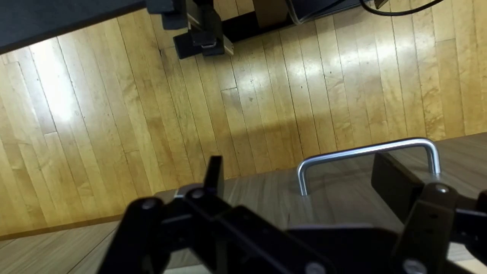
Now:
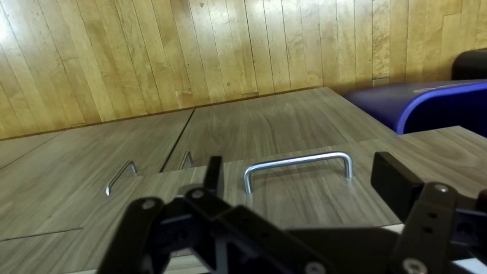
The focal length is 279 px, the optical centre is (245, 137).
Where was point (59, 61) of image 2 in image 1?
[123, 154]
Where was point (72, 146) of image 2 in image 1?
hidden
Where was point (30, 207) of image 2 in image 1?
out of view
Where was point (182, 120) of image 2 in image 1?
hidden
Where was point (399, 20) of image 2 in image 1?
[452, 102]
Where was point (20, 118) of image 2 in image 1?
[85, 204]
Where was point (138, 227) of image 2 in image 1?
on the gripper
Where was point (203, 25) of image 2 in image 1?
[253, 117]
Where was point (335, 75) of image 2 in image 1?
hidden
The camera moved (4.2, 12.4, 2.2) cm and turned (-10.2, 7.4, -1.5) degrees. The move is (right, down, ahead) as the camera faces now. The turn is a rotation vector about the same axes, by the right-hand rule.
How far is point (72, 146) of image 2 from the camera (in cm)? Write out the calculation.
In image 1: hidden, so can't triangulate
Estimated depth ≈ 72.6 cm
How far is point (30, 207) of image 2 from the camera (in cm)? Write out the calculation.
In image 1: out of view, so can't triangulate
Estimated depth ≈ 45.2 cm
